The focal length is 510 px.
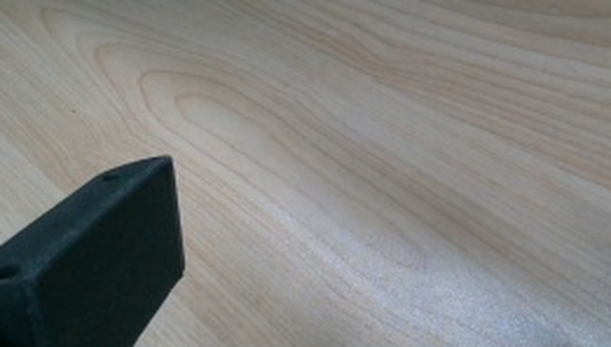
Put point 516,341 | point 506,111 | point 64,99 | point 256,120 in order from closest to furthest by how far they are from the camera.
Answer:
1. point 516,341
2. point 506,111
3. point 256,120
4. point 64,99

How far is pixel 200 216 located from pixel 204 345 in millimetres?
48

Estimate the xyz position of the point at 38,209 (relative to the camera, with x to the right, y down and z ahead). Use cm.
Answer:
(-10.1, 1.3, 21.1)

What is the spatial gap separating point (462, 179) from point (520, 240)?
0.101 ft

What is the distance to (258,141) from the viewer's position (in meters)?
0.212

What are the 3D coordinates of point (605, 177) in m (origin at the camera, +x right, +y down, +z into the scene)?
(0.107, 0.002, 0.169)

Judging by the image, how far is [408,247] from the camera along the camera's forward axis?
0.168 m

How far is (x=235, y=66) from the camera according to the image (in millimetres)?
245

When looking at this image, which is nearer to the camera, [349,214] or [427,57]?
[349,214]

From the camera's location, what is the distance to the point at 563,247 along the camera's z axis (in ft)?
0.513

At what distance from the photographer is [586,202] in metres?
0.164

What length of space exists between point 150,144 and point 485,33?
15.8 cm

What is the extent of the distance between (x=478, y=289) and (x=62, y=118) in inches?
7.68

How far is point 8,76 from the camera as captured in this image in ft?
0.894

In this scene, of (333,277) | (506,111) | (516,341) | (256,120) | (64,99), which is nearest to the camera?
(516,341)

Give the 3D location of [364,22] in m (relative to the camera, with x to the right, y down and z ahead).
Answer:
(0.030, -0.076, 0.250)

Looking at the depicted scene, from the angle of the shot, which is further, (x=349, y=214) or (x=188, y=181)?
(x=188, y=181)

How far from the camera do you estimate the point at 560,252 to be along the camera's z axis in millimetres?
156

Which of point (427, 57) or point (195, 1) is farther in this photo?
point (195, 1)

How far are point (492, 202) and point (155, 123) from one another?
0.478 feet

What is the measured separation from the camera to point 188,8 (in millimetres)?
285

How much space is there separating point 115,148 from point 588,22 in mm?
220

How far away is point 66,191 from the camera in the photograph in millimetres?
215
